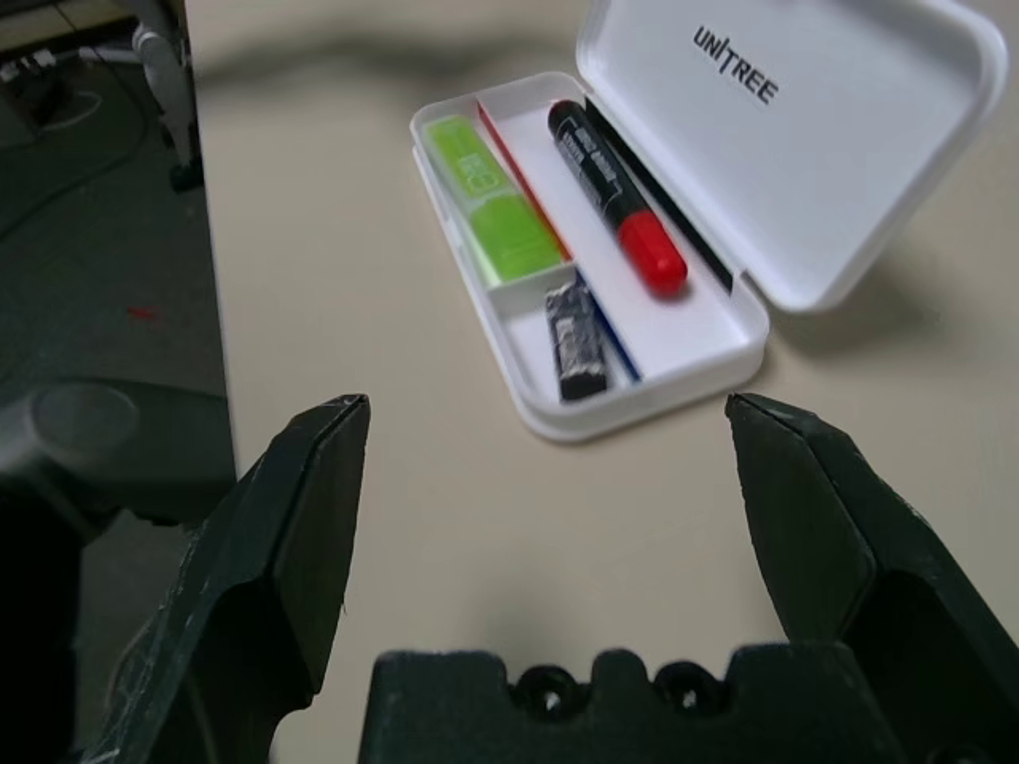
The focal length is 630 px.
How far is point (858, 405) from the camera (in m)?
0.194
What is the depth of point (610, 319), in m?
0.220
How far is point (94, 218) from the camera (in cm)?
156.9
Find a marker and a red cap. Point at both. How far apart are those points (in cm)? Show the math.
Marker: at (610, 190), depth ~ 25.1 cm
Red cap: at (648, 247), depth ~ 23.1 cm
Gap across the image ~ 2.9 cm
Depth gap = 25.1 - 23.1 = 2.0 cm
Total distance = sqrt(gap across the image**2 + depth gap**2) = sqrt(2.9**2 + 2.0**2) = 3.5 cm
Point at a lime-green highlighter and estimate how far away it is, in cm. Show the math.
Pixel: (518, 245)
Opposite edges: (463, 212), (511, 182)
Size in pixels = sqrt((511 - 463)**2 + (212 - 182)**2) = 57 px
Real size ~ 2.4 cm
Distance = focal length * real size / size in pixels = 630 * 2.4 / 57 = 26.5 cm
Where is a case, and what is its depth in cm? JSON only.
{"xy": [798, 126], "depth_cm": 20.1}
